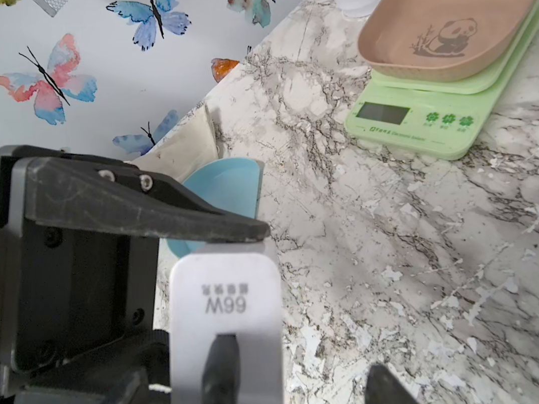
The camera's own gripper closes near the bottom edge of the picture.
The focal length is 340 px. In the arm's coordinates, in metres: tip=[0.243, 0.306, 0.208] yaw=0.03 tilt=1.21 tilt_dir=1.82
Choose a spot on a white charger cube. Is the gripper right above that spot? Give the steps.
White charger cube: pixel (226, 281)
Where the gripper would land: (248, 388)
Gap right in the image ≈ 0.009 m, after correcting for the viewing angle (in raw pixels, the point is left of the landing spot)
Gap up in the image ≈ 0.016 m
Image right, in the arm's axes = (cos(yaw), sin(yaw)) = (cos(0.03), sin(0.03)) = (1.000, 0.030)
Image up, in the arm's axes = (-sin(yaw), cos(yaw)) = (-0.030, 1.000)
Move = gap right × image right + gap up × image up = 0.009 × (1.000, 0.030) + 0.016 × (-0.030, 1.000) = (0.009, 0.016) m
New position = tip + move = (0.243, 0.306) + (0.009, 0.016) = (0.252, 0.322) m
Length of the move = √(0.009² + 0.016²) = 0.018 m
Lined up (within 0.02 m)? 0.018 < 0.02, so yes
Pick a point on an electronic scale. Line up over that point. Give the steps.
Electronic scale: pixel (420, 116)
Where the gripper would land: (248, 388)
Gap right in the image ≈ 0.091 m
Gap up in the image ≈ 0.244 m
Image right, in the arm's axes = (cos(yaw), sin(yaw)) = (cos(0.03), sin(0.03)) = (1.000, 0.030)
Image up, in the arm's axes = (-sin(yaw), cos(yaw)) = (-0.030, 1.000)
Move = gap right × image right + gap up × image up = 0.091 × (1.000, 0.030) + 0.244 × (-0.030, 1.000) = (0.084, 0.247) m
New position = tip + move = (0.243, 0.306) + (0.084, 0.247) = (0.327, 0.553) m
Length of the move = √(0.084² + 0.247²) = 0.261 m
Lined up before the move (within 0.02 m)? 0.261 ≥ 0.02, so no
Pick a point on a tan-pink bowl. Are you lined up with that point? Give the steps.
Tan-pink bowl: pixel (443, 24)
Where the gripper would land: (248, 388)
Gap right in the image ≈ 0.143 m
Gap up in the image ≈ 0.329 m
Image right, in the arm's axes = (cos(yaw), sin(yaw)) = (cos(0.03), sin(0.03)) = (1.000, 0.030)
Image up, in the arm's axes = (-sin(yaw), cos(yaw)) = (-0.030, 1.000)
Move = gap right × image right + gap up × image up = 0.143 × (1.000, 0.030) + 0.329 × (-0.030, 1.000) = (0.133, 0.333) m
New position = tip + move = (0.243, 0.306) + (0.133, 0.333) = (0.376, 0.639) m
Length of the move = √(0.133² + 0.333²) = 0.359 m
Lined up (within 0.02 m)? 0.359 ≥ 0.02, so no
